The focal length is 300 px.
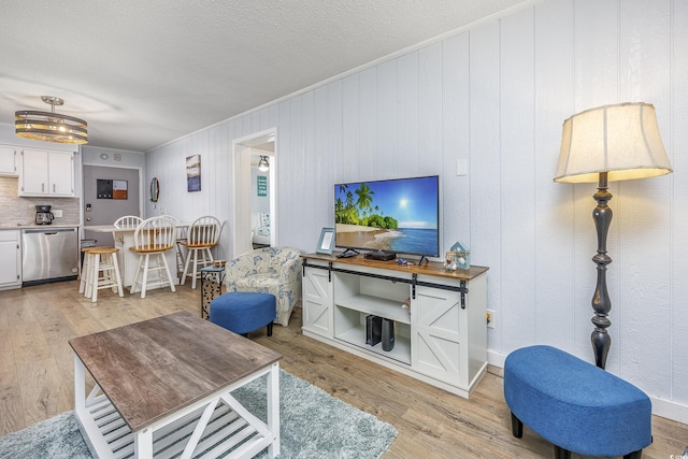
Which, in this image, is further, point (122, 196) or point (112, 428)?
point (122, 196)

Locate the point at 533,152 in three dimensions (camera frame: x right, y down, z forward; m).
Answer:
(1.22, -0.50, 1.95)

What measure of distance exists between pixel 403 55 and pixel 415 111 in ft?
1.65

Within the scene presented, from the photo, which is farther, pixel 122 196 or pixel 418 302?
pixel 122 196

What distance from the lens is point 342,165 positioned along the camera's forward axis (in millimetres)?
2982

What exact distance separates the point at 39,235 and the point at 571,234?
6719 millimetres

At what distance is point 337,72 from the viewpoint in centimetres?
291

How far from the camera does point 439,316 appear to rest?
192 cm

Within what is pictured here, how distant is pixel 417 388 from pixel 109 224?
7123 mm

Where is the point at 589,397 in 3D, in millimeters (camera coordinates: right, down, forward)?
(980, 669, 1207)

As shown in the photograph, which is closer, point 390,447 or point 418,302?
point 390,447

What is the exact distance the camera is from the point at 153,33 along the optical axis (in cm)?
225

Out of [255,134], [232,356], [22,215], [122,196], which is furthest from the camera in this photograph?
[122,196]

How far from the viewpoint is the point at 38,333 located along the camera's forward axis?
279cm

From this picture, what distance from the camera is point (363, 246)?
259 centimetres

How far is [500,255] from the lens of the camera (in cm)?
210

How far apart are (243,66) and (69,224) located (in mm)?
4927

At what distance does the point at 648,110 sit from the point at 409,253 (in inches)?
57.5

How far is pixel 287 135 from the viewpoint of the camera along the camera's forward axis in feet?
11.6

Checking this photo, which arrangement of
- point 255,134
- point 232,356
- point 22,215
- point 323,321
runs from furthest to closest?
point 22,215 > point 255,134 > point 323,321 > point 232,356

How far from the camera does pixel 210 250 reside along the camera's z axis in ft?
15.4

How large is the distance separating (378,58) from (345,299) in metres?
2.10

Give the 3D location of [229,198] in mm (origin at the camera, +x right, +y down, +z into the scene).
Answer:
(-1689, -460, 4465)
